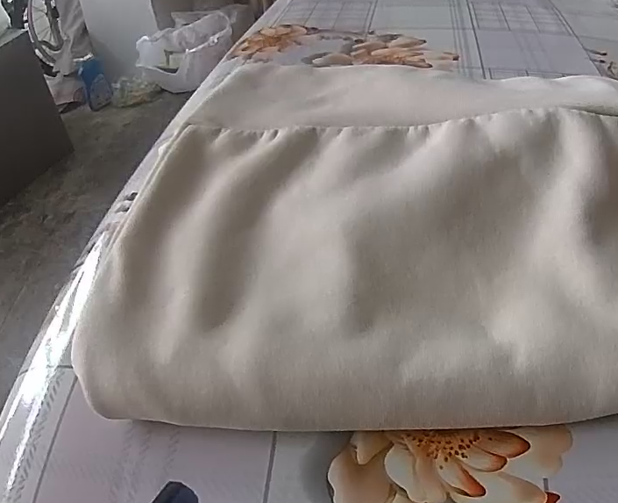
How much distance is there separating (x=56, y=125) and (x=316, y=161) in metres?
1.37

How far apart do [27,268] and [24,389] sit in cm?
102.1

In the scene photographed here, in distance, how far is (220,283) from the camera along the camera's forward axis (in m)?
0.23

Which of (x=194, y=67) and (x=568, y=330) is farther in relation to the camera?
(x=194, y=67)

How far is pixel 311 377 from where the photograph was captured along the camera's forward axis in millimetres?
188

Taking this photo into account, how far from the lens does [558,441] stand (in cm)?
17.3

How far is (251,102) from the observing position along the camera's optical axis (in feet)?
1.07

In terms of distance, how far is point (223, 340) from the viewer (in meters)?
0.20

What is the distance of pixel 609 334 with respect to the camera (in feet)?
0.57

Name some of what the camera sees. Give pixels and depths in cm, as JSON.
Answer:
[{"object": "large beige garment", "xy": [501, 255], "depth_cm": 21.4}]

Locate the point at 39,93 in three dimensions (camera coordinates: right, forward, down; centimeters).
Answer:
(-74.5, 130.6, -44.8)

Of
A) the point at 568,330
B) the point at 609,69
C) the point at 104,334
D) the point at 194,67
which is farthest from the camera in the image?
the point at 194,67

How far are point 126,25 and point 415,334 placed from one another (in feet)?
5.74

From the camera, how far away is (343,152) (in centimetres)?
26.9

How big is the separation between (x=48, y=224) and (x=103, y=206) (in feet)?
0.51

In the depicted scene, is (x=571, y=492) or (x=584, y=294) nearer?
(x=571, y=492)

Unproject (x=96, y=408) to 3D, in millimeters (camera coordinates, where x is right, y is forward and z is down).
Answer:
(-87, 198, 58)

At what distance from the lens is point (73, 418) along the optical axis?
216 millimetres
